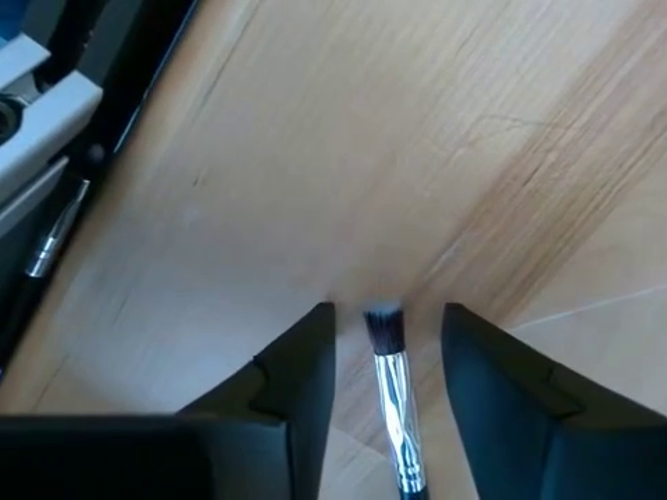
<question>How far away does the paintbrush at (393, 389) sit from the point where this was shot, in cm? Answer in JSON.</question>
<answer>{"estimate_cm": 10.2}</answer>
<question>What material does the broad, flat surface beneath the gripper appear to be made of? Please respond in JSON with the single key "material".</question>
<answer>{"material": "wood"}</answer>
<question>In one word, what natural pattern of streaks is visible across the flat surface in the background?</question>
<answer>Grain</answer>
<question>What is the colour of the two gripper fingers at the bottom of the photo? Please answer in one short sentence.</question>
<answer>The gripper fingers are black.</answer>
